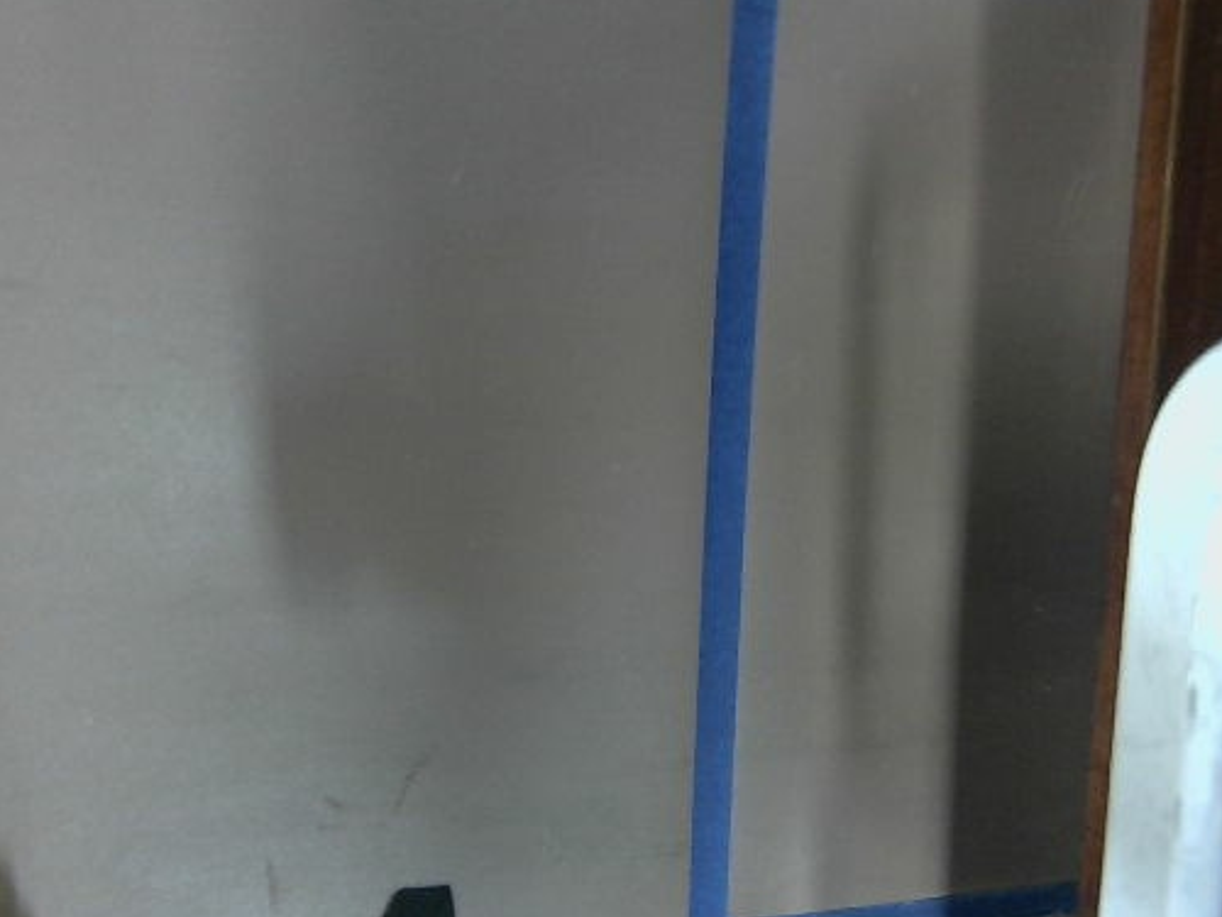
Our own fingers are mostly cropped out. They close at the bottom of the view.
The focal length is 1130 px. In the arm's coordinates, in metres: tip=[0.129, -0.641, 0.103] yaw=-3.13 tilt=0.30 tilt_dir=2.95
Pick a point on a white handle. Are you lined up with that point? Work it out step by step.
White handle: at (1189, 715)
Going straight down, the gripper lands at: (630, 675)
Gap right in the picture ≈ 0.037 m
Gap up in the picture ≈ 0.036 m, ignoring height (the point only appears below the landing spot because of the viewpoint)
Picture right, in the arm's axes = (cos(yaw), sin(yaw)) = (cos(-3.13), sin(-3.13)) = (-1.000, -0.012)
Picture up, in the arm's axes = (-sin(yaw), cos(yaw)) = (0.012, -1.000)
Move = gap right × picture right + gap up × picture up = 0.037 × (-1.000, -0.012) + 0.036 × (0.012, -1.000) = (-0.037, -0.036) m
Target = tip + move = (0.129, -0.641) + (-0.037, -0.036) = (0.092, -0.677) m
Length of the move = √((-0.037)² + (-0.036)²) = 0.052 m
Lined up (within 0.02 m)? 0.052 ≥ 0.02, so no
